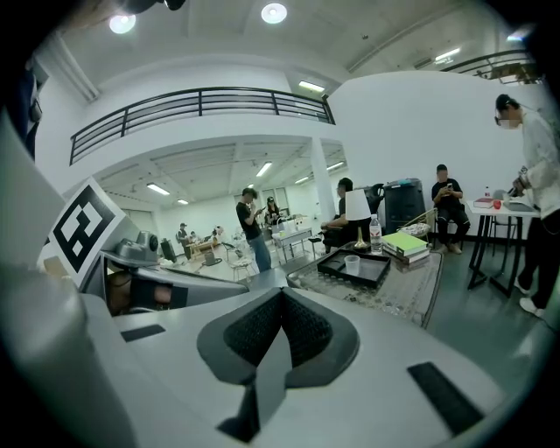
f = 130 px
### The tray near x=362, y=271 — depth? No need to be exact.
0.5 m

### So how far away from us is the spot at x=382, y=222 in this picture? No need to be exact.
2.2 m

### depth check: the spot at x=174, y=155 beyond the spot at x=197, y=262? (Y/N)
N

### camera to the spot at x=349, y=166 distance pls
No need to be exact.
2.8 m

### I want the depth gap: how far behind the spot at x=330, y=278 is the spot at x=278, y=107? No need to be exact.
1.8 m

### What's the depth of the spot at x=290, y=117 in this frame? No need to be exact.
2.3 m

